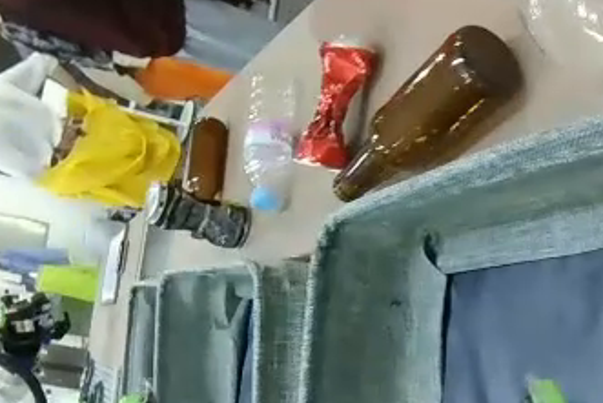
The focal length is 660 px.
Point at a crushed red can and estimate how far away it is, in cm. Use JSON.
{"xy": [347, 62], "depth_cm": 58.6}
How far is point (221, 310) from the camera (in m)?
0.77
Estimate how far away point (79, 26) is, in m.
2.04
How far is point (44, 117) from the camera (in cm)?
241.5
